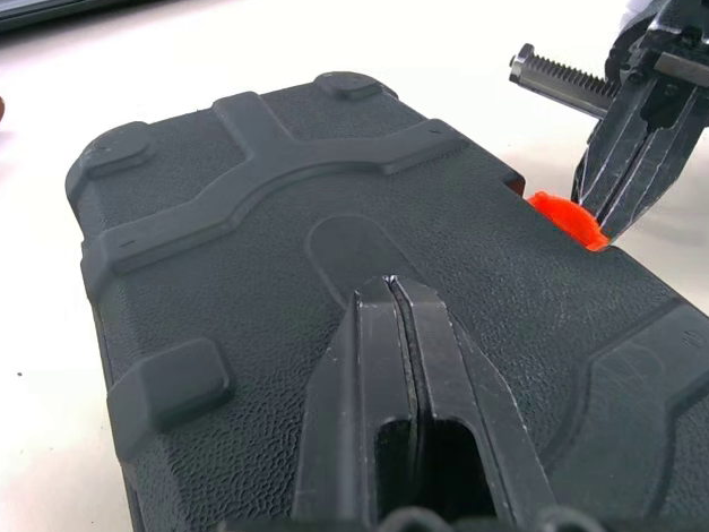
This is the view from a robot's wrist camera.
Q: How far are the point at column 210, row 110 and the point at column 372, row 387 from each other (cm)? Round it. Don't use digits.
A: sixteen centimetres
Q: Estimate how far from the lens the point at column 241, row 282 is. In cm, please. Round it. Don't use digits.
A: twelve centimetres
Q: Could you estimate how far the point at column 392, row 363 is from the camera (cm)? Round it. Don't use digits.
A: seven centimetres
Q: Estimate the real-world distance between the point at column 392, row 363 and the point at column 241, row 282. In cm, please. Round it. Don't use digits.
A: six centimetres
